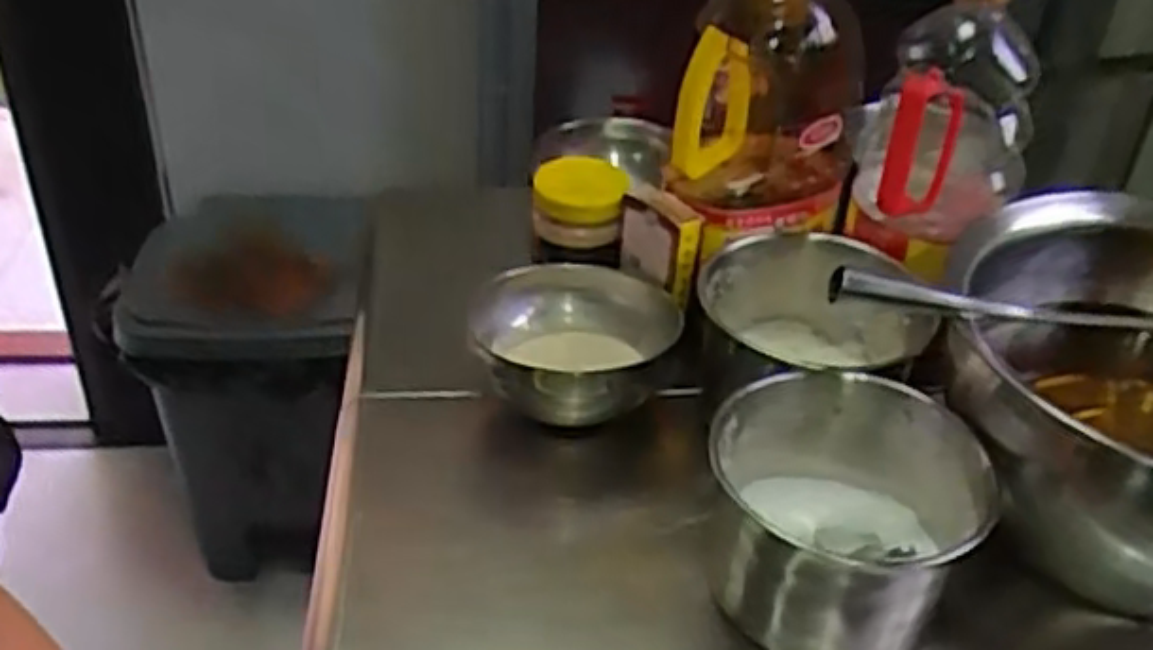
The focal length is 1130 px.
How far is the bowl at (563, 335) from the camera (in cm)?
77.5
